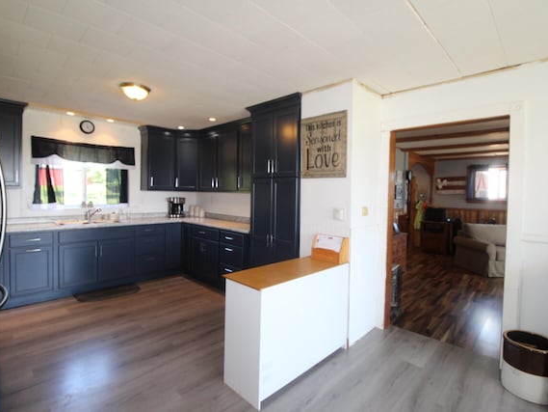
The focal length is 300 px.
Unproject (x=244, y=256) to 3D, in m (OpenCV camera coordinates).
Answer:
(-0.38, 0.64, 3.87)

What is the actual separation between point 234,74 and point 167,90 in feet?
2.81

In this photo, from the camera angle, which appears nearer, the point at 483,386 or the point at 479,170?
the point at 483,386

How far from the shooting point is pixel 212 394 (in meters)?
2.10

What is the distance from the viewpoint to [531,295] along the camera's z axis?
2.32 metres

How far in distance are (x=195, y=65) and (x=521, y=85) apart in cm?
256

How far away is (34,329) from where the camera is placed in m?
2.99

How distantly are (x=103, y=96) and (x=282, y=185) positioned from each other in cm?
220

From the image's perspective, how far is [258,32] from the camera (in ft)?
6.38

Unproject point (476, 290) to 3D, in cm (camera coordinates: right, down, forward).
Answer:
(297, 124, 444)

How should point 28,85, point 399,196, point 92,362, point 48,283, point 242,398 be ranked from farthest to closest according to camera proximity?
point 399,196, point 48,283, point 28,85, point 92,362, point 242,398

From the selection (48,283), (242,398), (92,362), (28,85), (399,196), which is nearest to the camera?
(242,398)

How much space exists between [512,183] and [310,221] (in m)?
1.67

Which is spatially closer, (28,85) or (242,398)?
(242,398)

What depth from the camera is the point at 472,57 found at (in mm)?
2230

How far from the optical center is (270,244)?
345 cm

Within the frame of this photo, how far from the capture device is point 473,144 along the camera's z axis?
5831mm

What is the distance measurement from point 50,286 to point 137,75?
284 centimetres

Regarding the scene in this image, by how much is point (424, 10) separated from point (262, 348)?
2.24 metres

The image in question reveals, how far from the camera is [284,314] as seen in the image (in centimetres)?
212

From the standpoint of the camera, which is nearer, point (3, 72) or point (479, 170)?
point (3, 72)

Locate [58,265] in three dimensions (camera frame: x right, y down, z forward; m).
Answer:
(-2.70, 0.75, 3.77)

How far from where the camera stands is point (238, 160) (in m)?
4.42
